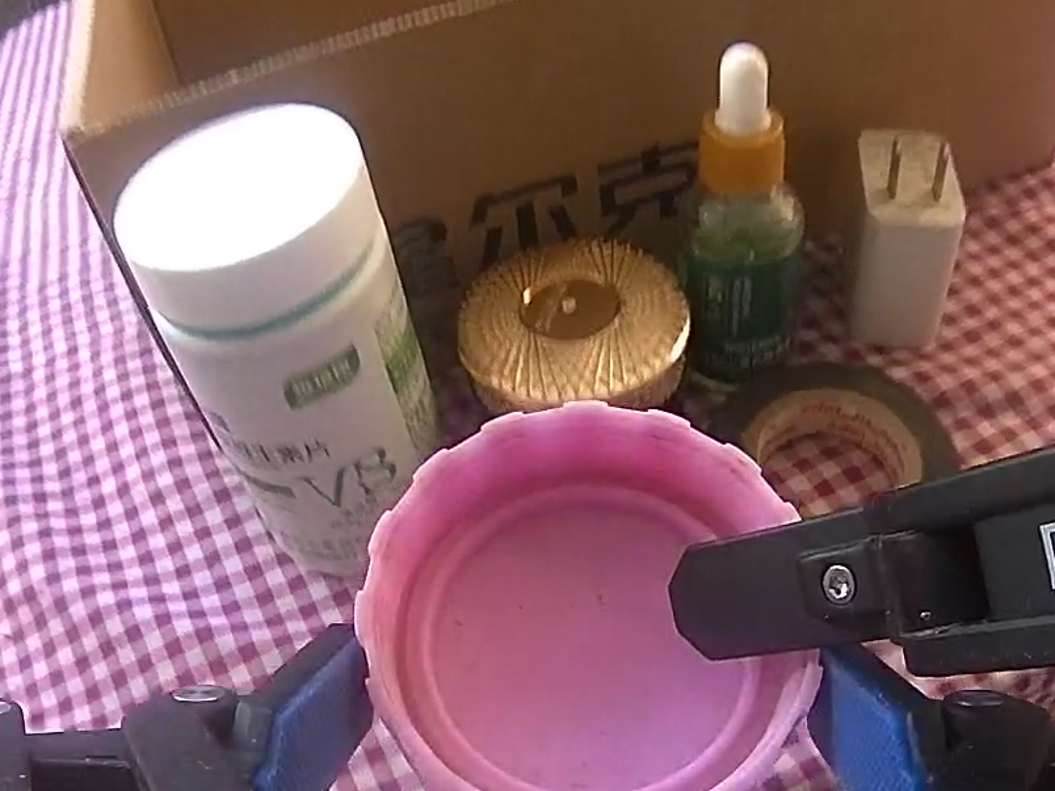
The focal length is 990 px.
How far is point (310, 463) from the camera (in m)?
0.196
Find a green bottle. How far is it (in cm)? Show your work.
Position in the image: (745, 228)
Edges: (696, 212), (803, 221)
Apparent span = √((803 - 696)² + (221 - 212)²) = 107 px
True span ≈ 2.5 cm
Depth = focal length · true span / apparent span = 990 · 2.5 / 107 = 23.1 cm
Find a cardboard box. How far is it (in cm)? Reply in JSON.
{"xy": [549, 45], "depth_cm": 21.3}
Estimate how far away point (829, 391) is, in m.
0.237
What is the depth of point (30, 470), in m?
0.252
